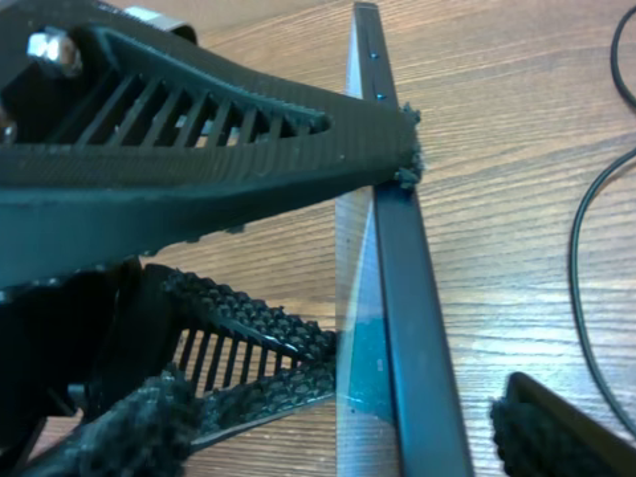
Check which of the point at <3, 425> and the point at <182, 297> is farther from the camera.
the point at <182, 297>

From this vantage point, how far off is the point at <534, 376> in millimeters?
251 mm

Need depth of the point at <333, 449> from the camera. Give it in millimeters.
273 mm

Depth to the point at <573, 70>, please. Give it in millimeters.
347 mm

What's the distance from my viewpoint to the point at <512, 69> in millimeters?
370 mm

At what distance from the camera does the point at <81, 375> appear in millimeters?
126 mm

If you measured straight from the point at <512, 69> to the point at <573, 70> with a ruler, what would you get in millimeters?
50 mm

